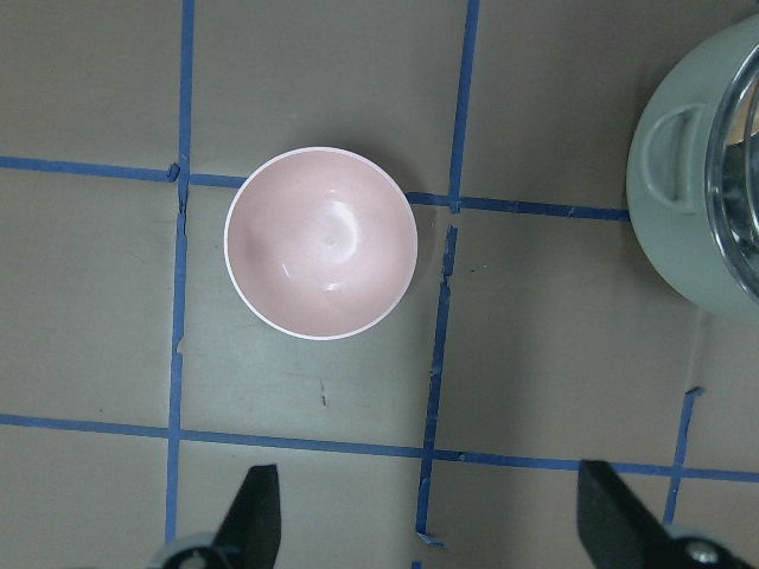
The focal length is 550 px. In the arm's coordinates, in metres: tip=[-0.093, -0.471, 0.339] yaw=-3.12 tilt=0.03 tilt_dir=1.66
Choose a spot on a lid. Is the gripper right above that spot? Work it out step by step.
Lid: pixel (733, 139)
Going straight down, the gripper lands at: (395, 298)
Offset right in the picture: about 0.234 m
Offset up in the picture: about 0.126 m
Picture right, in the arm's axes = (cos(yaw), sin(yaw)) = (cos(-3.12), sin(-3.12)) = (-1.000, -0.022)
Picture up, in the arm's axes = (-sin(yaw), cos(yaw)) = (0.022, -1.000)
Move = offset right * picture right + offset up * picture up = 0.234 * (-1.000, -0.022) + 0.126 * (0.022, -1.000) = (-0.231, -0.131) m
Goal = tip + move = (-0.093, -0.471) + (-0.231, -0.131) = (-0.324, -0.602) m
Length of the move = sqrt((-0.231)^2 + (-0.131)^2) = 0.266 m
Lined up (within 0.02 m)? 0.266 >= 0.02, so no
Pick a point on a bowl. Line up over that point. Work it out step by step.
Bowl: pixel (320, 230)
Going straight down, the gripper lands at: (395, 298)
Offset right in the picture: about -0.066 m
Offset up in the picture: about 0.061 m
Picture right, in the arm's axes = (cos(yaw), sin(yaw)) = (cos(-3.12), sin(-3.12)) = (-1.000, -0.022)
Picture up, in the arm's axes = (-sin(yaw), cos(yaw)) = (0.022, -1.000)
Move = offset right * picture right + offset up * picture up = -0.066 * (-1.000, -0.022) + 0.061 * (0.022, -1.000) = (0.067, -0.060) m
Goal = tip + move = (-0.093, -0.471) + (0.067, -0.060) = (-0.026, -0.531) m
Length of the move = sqrt(0.067^2 + (-0.060)^2) = 0.090 m
Lined up before moving (within 0.02 m)? 0.090 >= 0.02, so no
